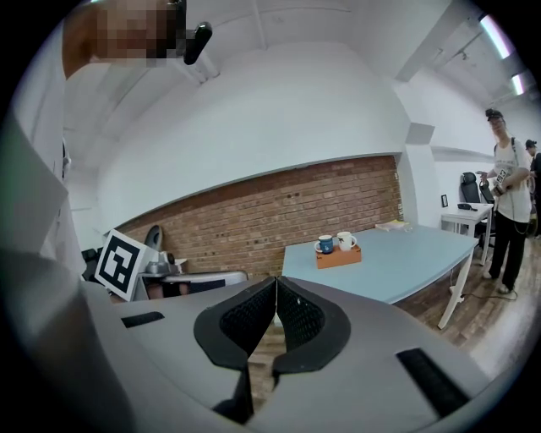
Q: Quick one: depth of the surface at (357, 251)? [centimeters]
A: The depth is 59.2 cm.
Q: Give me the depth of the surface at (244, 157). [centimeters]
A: It's roughly 98.2 cm from the lens.
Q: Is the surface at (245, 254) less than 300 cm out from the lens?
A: yes
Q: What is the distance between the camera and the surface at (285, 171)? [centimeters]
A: Somewhere near 108.1 cm.
